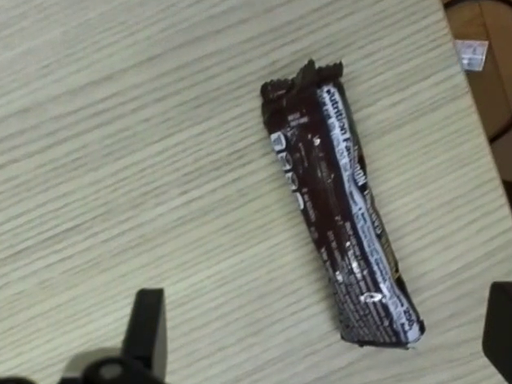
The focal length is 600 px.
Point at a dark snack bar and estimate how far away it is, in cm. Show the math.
Position in the image: (308, 121)
Edge pixels: (296, 74), (382, 345)
Span in the image = sqrt((382 - 296)^2 + (345 - 74)^2) = 284 px
Actual span ≈ 11.6 cm
Depth = focal length * actual span / span in the image = 600 * 11.6 / 284 = 24.5 cm
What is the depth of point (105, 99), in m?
0.249
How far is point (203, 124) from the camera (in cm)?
25.3
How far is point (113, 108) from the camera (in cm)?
25.0
